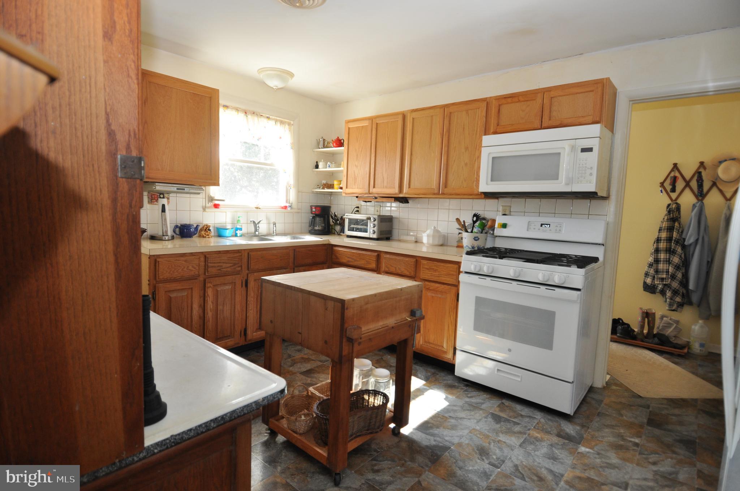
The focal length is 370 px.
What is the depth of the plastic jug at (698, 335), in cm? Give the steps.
Opposite edges: (700, 319), (698, 355)
Physical size ≈ 32.6 cm
Size in pixels = sqrt((700 - 698)^2 + (355 - 319)^2) = 36 px
Distance = focal length * physical size / size in pixels = 370 * 32.6 / 36 = 335.1 cm
